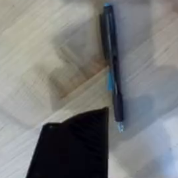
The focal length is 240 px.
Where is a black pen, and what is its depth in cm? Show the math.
Location: (111, 63)
Edge pixels: (105, 4), (116, 123)
Size in pixels = sqrt((116 - 105)^2 + (123 - 4)^2) = 120 px
Real size: about 13.1 cm
Depth = focal length * real size / size in pixels = 240 * 13.1 / 120 = 26.2 cm
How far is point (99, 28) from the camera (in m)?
0.253
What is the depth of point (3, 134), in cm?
27.7
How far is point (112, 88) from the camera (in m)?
0.271
